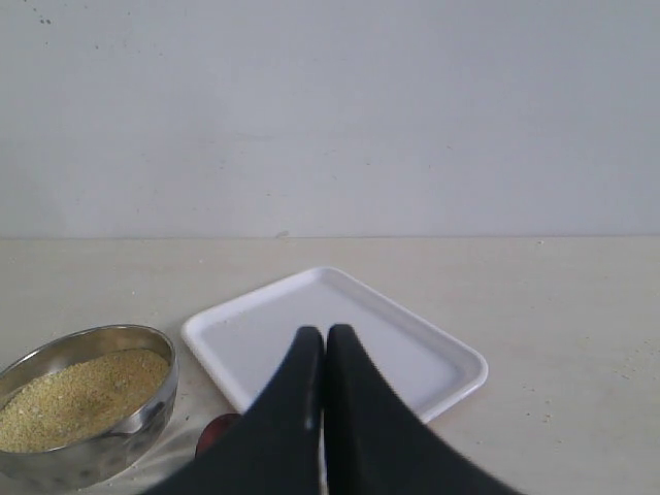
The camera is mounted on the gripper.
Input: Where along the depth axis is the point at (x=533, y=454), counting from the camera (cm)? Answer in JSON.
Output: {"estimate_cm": 35.7}
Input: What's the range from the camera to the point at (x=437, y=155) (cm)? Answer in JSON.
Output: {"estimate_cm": 64.2}
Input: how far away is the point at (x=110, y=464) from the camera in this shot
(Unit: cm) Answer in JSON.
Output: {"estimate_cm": 34.9}
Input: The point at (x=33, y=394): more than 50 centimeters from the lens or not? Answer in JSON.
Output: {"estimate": false}
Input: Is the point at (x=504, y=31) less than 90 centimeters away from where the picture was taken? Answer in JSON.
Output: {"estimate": true}
